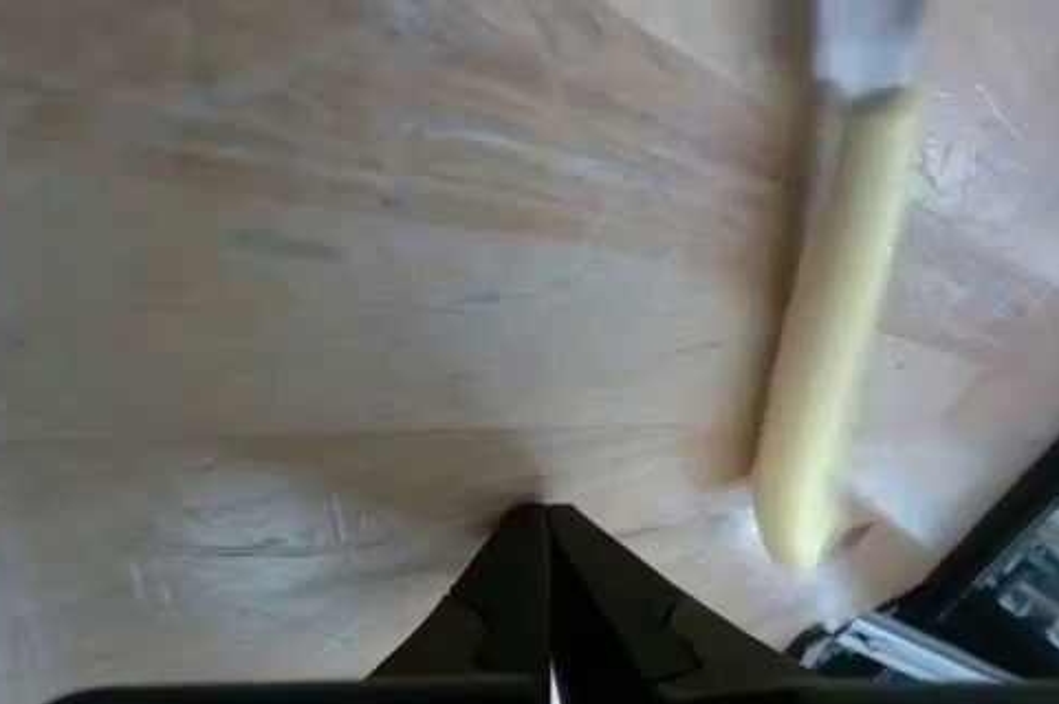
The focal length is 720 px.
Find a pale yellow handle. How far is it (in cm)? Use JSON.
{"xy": [853, 234], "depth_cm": 10.2}
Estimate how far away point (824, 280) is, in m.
0.107
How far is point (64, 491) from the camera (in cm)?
6.4
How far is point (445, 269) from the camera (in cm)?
7.4
